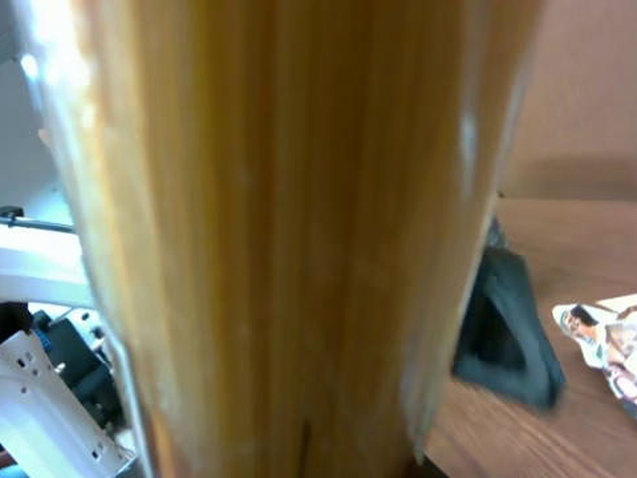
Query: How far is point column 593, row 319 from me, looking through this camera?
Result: 459 millimetres.
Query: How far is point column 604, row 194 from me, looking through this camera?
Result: 721 millimetres.
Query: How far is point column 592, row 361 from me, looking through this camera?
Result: 424 millimetres.
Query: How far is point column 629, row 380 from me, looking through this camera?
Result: 393 millimetres.
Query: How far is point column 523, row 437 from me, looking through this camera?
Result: 441 millimetres.
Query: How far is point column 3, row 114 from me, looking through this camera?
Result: 2099 millimetres.
